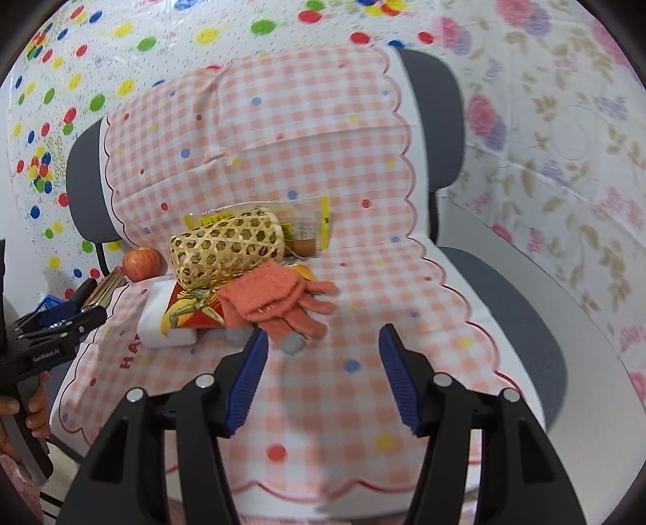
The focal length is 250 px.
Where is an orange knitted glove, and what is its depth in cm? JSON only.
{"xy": [270, 296], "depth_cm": 23.8}
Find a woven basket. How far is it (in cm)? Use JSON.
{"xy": [207, 256], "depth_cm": 25.5}
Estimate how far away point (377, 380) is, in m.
0.207
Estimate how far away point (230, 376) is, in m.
0.078
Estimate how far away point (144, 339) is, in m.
0.219
